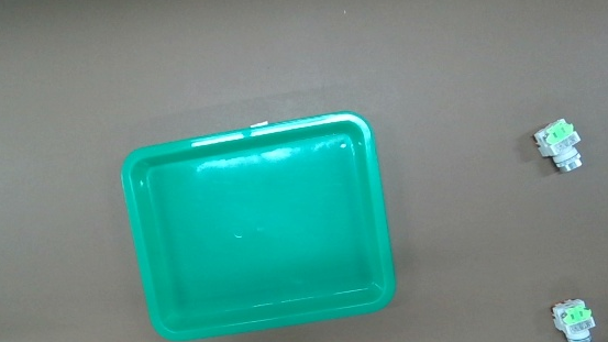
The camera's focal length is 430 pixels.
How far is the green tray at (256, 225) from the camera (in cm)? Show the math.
True size: about 33.0 cm
Opposite edges: (135, 247), (385, 208)
Size in pixels = sqrt((385 - 135)^2 + (247 - 208)^2) = 253 px
Depth = focal length * true size / size in pixels = 430 * 33.0 / 253 = 56.1 cm
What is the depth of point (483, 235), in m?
0.58
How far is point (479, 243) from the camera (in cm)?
58.1
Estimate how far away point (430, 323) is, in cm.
59.9
